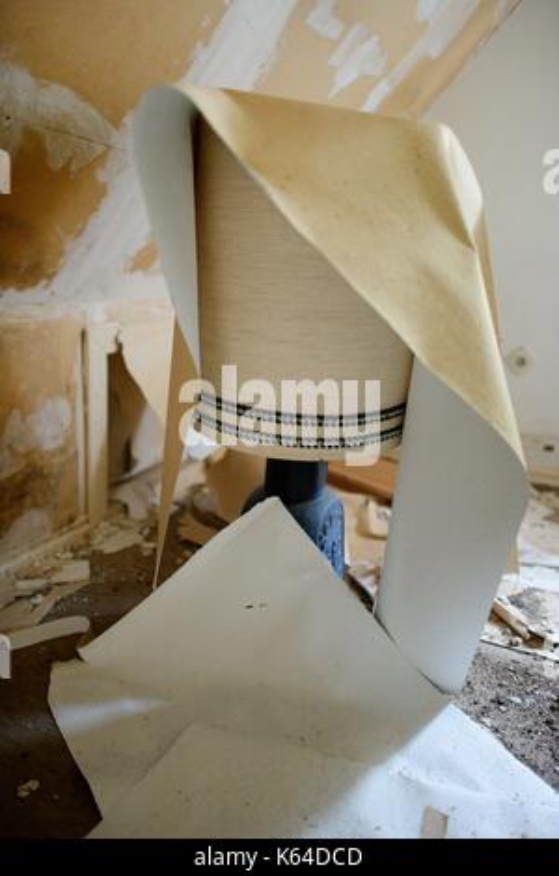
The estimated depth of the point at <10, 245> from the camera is 1.30 m.
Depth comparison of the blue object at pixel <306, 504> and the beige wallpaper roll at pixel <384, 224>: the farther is the blue object.
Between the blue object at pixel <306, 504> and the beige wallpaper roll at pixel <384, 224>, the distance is 0.55 m.
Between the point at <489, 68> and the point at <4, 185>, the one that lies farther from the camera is the point at <489, 68>.
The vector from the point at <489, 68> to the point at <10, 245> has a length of 1.38 m.
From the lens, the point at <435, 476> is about 1.16 m away.
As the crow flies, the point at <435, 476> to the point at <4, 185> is 0.78 m.
